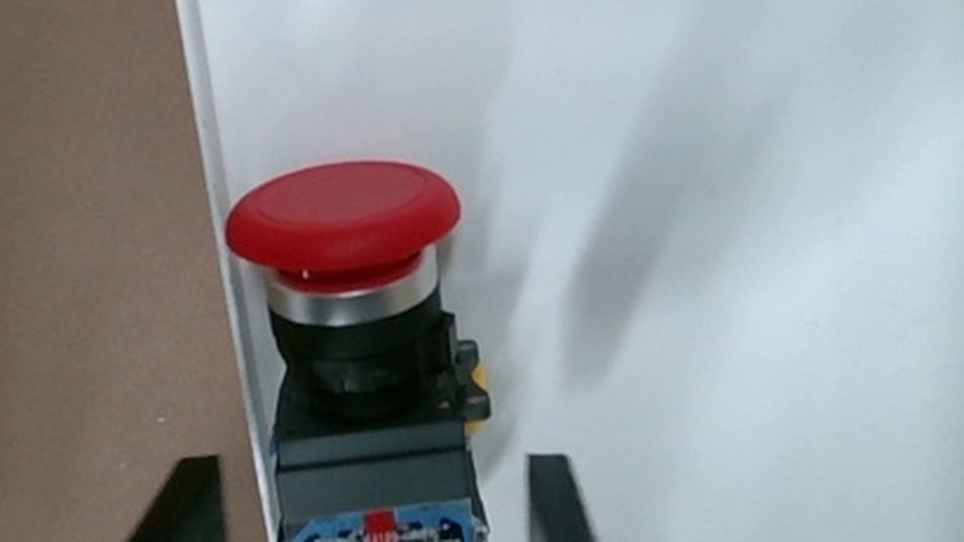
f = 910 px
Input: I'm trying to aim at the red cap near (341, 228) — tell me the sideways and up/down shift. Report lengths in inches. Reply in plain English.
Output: Shift 0.1 inches left and 2.1 inches up.
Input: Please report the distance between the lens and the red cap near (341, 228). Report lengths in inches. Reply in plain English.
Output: I'd say 5.6 inches.
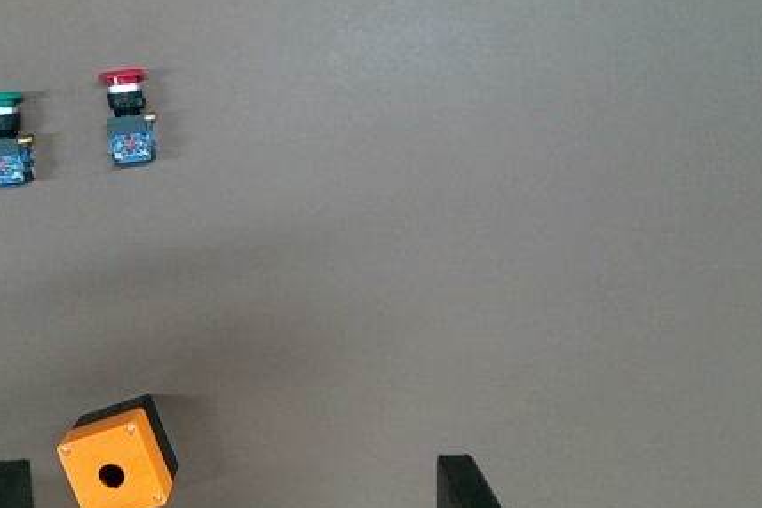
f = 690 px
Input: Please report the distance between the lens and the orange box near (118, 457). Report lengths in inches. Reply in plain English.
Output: I'd say 22.5 inches.
